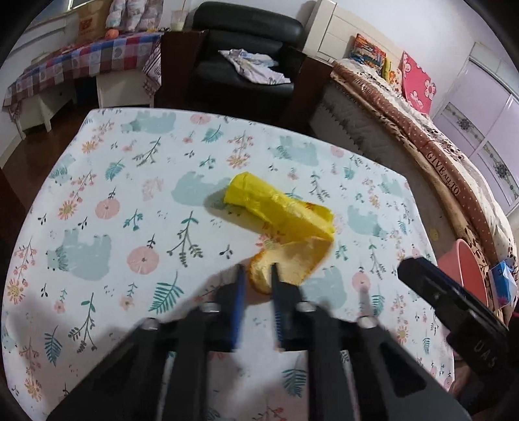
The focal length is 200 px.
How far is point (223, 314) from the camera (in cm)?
7.8
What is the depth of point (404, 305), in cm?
15.8
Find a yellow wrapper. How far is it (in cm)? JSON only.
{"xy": [305, 222], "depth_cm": 14.8}
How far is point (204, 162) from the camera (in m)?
0.18
